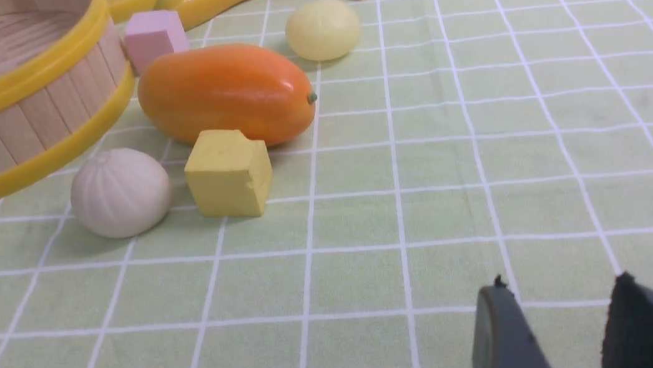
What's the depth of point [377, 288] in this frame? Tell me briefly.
Point [377, 288] has a depth from the camera of 26.2 cm.

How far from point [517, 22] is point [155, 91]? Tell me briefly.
In the real scene, point [155, 91] and point [517, 22] are separated by 25.0 cm, point to point.

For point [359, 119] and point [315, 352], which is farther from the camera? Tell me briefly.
Given point [359, 119] and point [315, 352], the farther one from the lens is point [359, 119].

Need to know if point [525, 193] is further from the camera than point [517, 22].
no

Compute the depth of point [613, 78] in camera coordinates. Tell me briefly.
The distance between the lens and point [613, 78] is 34.1 cm.

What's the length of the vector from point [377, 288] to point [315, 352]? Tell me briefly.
From point [377, 288] to point [315, 352] it is 4.1 cm.

